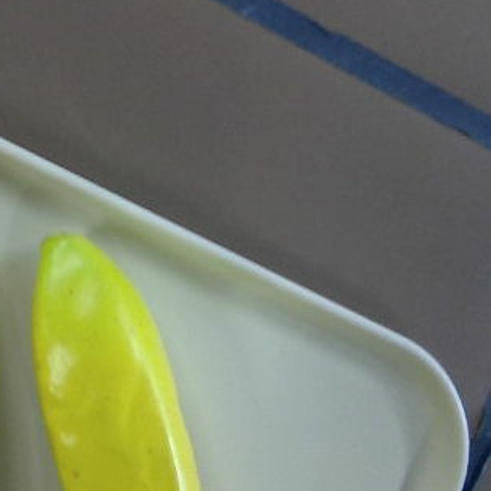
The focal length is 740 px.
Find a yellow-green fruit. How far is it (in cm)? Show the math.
Position in the image: (115, 427)
Endpoints: (44, 412), (172, 378)
Size in the image = √((172 - 44)² + (412 - 378)²) = 132 px
Physical size ≈ 3.3 cm
Distance from the camera = focal length · physical size / size in the image = 740 · 3.3 / 132 = 18.5 cm
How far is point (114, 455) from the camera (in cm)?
18.0
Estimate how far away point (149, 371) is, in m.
0.183
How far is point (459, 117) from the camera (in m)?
0.234
